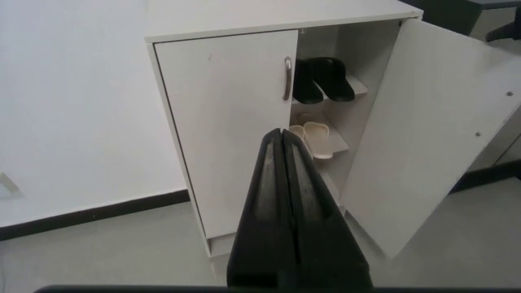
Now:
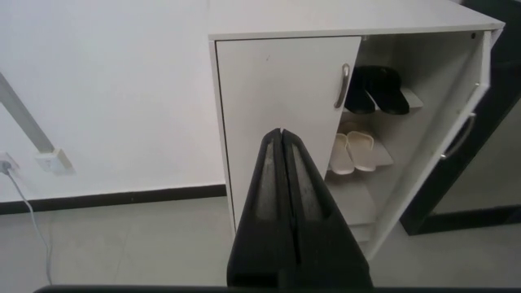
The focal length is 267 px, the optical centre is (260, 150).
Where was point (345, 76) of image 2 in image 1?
[288, 68]
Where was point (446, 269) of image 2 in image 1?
[407, 240]
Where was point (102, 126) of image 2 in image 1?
[50, 143]
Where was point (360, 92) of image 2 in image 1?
[308, 83]
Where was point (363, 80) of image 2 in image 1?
[311, 72]
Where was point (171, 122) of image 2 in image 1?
[125, 131]
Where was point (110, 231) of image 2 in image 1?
[73, 253]
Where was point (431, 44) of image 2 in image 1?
[367, 33]
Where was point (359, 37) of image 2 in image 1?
[296, 31]
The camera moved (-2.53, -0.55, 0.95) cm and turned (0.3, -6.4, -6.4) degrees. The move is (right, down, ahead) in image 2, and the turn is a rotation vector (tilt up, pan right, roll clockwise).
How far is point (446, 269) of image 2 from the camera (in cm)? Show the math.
Match in image 1: (407, 240)
Lens distortion: small
Corrected for the turn = (407, 240) rotated by (-0.3, 6.4, 6.4) degrees = (437, 267)
Disparity in x = 437 - 446 = -9 px, too small to triangulate
Estimated depth ~ 84.9 cm
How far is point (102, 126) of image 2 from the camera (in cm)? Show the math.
Match in image 1: (50, 143)
Lens distortion: small
Corrected for the turn = (50, 143) rotated by (-0.3, 6.4, 6.4) degrees = (96, 125)
Disparity in x = 96 - 102 = -6 px, too small to triangulate
Estimated depth ~ 74.3 cm
